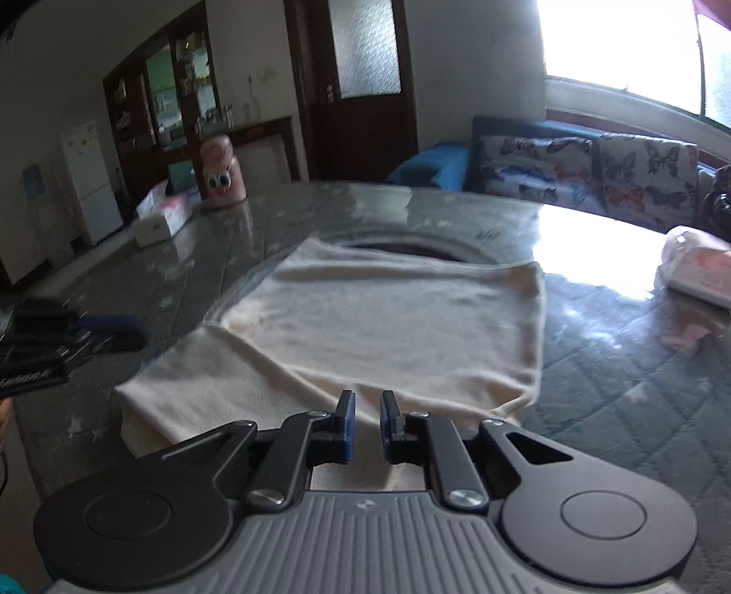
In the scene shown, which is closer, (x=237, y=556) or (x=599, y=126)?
(x=237, y=556)

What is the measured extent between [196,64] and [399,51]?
6.654ft

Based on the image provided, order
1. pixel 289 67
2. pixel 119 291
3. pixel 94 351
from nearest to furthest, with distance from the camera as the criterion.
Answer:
pixel 94 351 < pixel 119 291 < pixel 289 67

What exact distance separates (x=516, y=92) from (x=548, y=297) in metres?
1.80

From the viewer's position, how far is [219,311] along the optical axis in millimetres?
332

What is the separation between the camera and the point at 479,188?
1492mm

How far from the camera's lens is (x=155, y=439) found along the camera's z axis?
0.19 m

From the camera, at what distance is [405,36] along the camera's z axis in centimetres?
149.0

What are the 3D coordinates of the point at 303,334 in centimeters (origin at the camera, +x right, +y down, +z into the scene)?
(-5.3, 1.5, 28.8)

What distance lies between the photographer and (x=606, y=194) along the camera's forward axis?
1.28 metres

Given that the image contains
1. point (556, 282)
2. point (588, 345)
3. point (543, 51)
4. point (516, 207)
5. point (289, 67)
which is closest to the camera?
point (588, 345)

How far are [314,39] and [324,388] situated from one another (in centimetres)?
268.7

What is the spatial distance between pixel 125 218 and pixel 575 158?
15.045 feet

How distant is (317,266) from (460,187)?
127.5cm

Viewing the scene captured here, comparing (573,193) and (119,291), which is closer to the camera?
(119,291)

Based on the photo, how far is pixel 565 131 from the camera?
1.34 metres

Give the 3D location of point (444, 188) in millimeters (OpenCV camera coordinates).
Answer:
(301, -490, 1206)

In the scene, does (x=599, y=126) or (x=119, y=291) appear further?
(x=599, y=126)

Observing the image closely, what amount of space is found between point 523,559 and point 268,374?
8.28 inches

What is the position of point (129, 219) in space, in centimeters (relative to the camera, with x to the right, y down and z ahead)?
(-300.2, -123.9, 341.7)

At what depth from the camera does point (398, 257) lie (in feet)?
1.24

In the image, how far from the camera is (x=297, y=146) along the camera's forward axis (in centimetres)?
225.2

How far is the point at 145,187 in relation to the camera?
3377 mm
